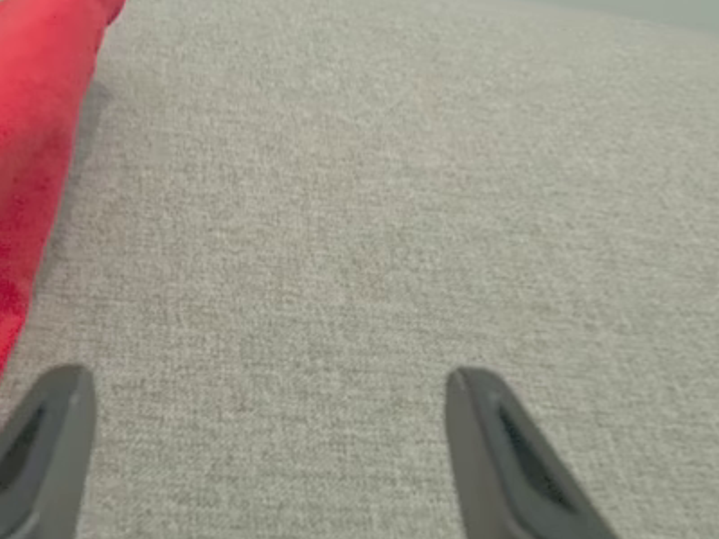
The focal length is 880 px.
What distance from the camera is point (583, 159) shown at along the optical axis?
0.273 m

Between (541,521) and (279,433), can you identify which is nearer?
(541,521)

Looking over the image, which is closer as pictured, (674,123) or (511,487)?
(511,487)

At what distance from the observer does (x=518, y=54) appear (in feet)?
1.096

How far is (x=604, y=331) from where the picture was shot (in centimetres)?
21.2

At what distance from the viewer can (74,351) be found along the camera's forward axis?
0.167 m

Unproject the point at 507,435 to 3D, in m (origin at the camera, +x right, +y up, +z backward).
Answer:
(0.015, -0.017, -0.091)

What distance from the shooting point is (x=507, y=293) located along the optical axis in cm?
21.3

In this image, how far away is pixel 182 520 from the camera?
0.485 feet

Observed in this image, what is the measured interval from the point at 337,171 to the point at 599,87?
0.132 m

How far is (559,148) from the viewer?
0.905ft

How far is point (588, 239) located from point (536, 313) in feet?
0.124

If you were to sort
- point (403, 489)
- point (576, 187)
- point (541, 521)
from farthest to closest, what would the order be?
point (576, 187) → point (403, 489) → point (541, 521)

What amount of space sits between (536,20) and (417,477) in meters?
0.259

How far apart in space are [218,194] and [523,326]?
0.256 feet

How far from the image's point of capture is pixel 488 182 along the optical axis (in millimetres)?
249

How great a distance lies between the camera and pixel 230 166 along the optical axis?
8.85 inches

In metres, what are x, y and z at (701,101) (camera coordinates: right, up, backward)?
(0.122, 0.060, -0.341)

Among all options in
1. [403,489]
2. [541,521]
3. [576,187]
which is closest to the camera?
[541,521]

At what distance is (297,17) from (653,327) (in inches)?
6.54

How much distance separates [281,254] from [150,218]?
32 mm

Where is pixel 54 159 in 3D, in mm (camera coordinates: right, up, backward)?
(-59, 22, -166)

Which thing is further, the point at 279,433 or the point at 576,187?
the point at 576,187
